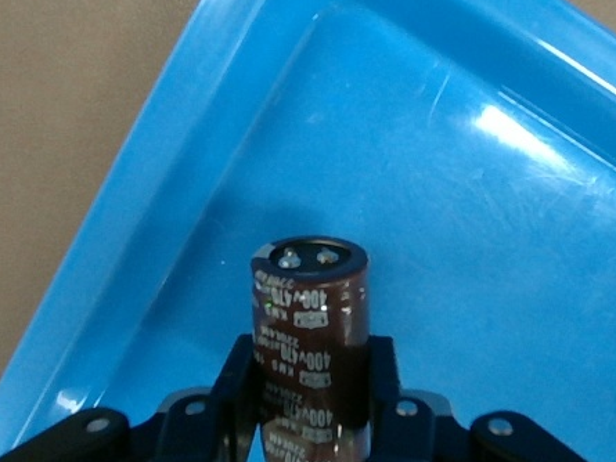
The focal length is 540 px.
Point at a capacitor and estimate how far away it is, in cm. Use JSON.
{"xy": [306, 357], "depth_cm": 13.1}
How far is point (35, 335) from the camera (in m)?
0.15
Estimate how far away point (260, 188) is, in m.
0.17
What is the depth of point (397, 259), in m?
0.17
